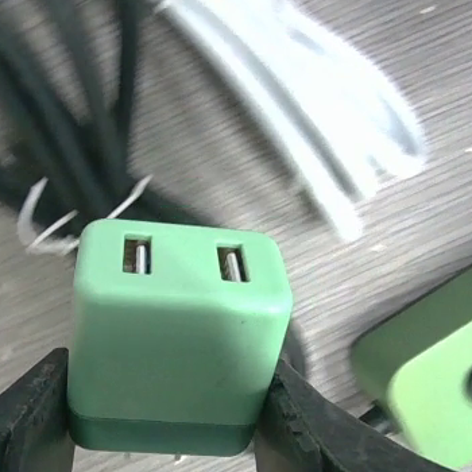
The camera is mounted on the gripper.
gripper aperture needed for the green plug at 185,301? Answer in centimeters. 3.7cm.
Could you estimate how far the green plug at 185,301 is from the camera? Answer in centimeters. 10.1cm.
